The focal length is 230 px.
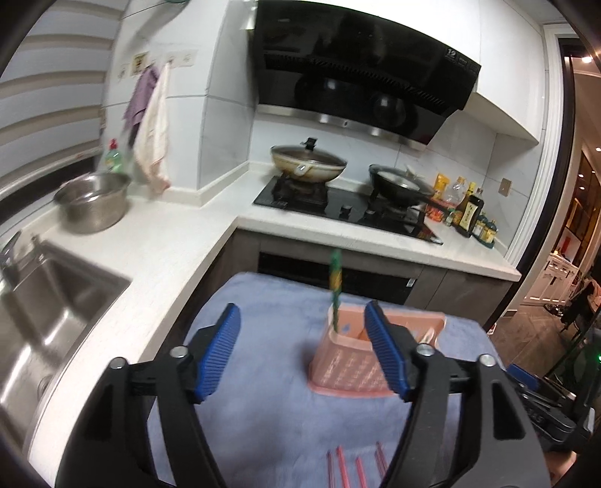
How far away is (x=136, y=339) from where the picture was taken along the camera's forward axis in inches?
10.36

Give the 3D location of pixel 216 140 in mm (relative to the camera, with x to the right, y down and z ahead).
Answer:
(-291, -356, 705)

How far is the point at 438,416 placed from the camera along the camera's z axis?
0.04m

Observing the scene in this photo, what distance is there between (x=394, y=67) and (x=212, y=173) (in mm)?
799

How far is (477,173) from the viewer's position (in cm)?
109.6

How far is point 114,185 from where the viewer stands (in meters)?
0.54

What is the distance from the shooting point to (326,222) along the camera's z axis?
772 mm

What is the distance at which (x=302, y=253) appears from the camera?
760 millimetres

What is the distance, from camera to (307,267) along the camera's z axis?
790 millimetres

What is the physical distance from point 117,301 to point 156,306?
0.08 metres

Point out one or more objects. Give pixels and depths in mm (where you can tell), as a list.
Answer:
- steel sink [41,300]
- blue cloth [270,338]: 394 mm
- green chopstick [335,289]
- steel bowl [92,201]
- pink plastic utensil holder [348,366]: 270 mm

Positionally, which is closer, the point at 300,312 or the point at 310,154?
the point at 300,312

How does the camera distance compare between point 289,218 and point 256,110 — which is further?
point 256,110

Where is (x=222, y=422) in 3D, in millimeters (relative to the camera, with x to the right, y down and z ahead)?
(-109, 250, 238)

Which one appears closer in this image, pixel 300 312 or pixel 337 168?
pixel 300 312

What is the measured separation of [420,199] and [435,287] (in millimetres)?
356

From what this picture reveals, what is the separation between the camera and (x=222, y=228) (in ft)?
2.00

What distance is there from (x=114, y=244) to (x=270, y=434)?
0.54m
